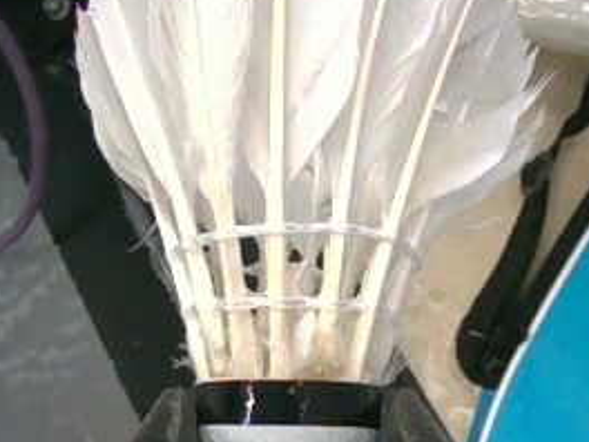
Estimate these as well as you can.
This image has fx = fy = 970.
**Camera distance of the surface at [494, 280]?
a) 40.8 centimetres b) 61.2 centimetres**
a

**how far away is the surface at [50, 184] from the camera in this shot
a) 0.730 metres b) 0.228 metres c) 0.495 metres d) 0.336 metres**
c

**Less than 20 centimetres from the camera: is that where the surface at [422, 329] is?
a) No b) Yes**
a

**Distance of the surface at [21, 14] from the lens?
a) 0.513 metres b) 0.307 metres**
a

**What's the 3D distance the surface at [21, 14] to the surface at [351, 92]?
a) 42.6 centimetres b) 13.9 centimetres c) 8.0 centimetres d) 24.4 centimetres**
a

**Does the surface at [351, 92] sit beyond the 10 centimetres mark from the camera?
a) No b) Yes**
b

